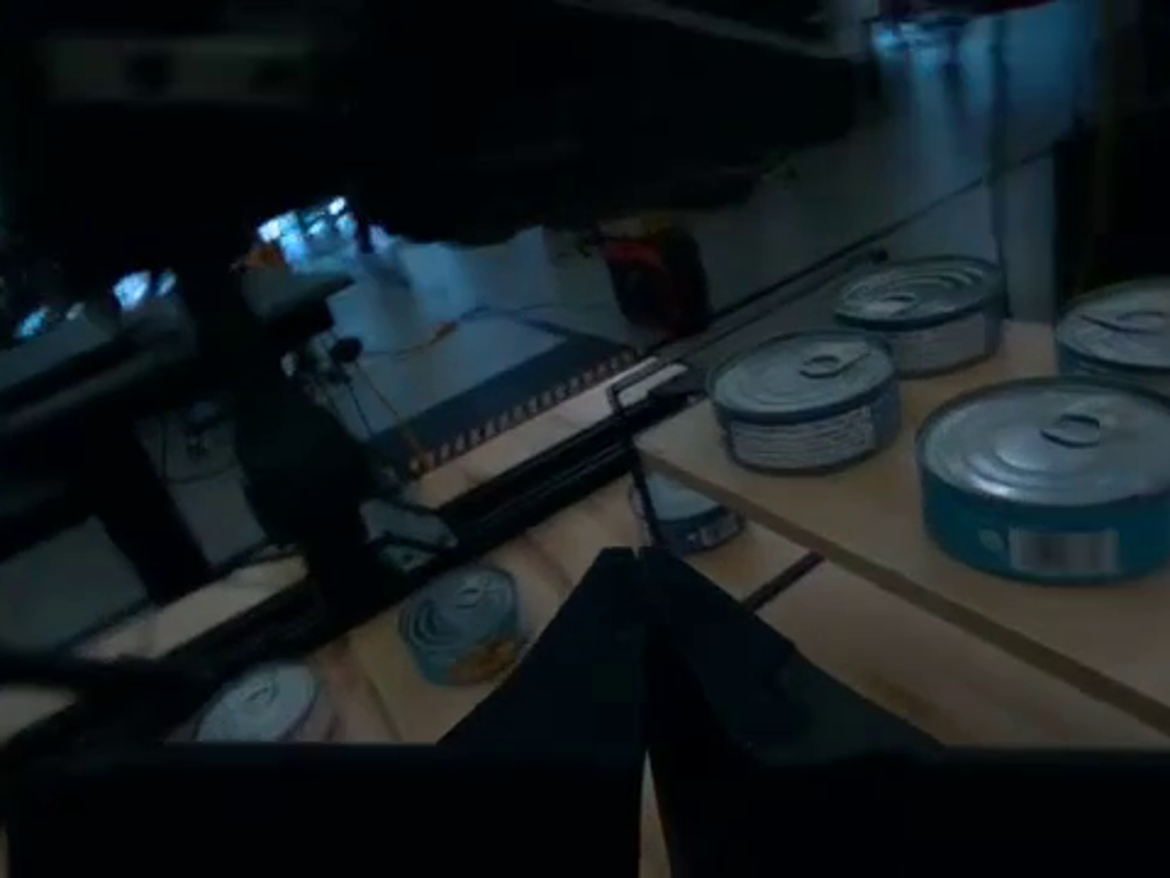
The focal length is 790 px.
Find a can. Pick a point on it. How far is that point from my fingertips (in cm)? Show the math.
Where the fingertips would meet: pixel (635, 577), depth ~ 10.9 cm
Can: pixel (805, 393), depth ~ 35.2 cm
Forward = object depth - fingertip depth = 35.2 - 10.9 = 24.3 cm
Right of the fingertips ~ 10.0 cm
Down from the fingertips ~ -4.0 cm
Straight-line distance = sqrt(forward**2 + right**2 + down**2) = sqrt(24.3**2 + 10.0**2 + (-4.0)**2) = 26.6 cm
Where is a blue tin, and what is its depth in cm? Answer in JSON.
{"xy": [1059, 459], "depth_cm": 26.3}
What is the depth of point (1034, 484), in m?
0.26
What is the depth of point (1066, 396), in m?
0.29
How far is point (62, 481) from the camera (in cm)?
92.2
